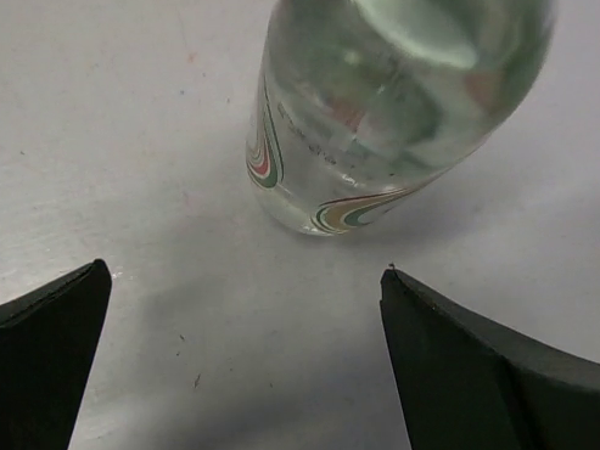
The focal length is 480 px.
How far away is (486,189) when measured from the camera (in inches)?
9.07

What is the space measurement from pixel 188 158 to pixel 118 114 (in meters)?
0.037

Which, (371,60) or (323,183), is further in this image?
(323,183)

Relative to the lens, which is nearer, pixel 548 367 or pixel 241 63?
pixel 548 367

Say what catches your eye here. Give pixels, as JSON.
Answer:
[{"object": "clear bottle", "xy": [398, 72]}]

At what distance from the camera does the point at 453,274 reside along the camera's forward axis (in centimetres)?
21.7

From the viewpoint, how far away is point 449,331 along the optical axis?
0.097 m

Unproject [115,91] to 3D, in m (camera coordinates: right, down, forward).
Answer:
(-0.083, -0.060, 0.206)

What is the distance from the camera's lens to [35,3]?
0.208m

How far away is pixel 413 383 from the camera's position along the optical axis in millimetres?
120

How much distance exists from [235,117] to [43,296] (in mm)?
129

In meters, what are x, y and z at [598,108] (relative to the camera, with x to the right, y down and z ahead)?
(0.152, -0.060, 0.254)

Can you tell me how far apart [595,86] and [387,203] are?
0.609 feet

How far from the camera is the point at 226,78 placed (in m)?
0.218

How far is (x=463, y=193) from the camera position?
227 millimetres

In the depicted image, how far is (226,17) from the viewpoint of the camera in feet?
0.739

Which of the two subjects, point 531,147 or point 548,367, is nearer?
point 548,367
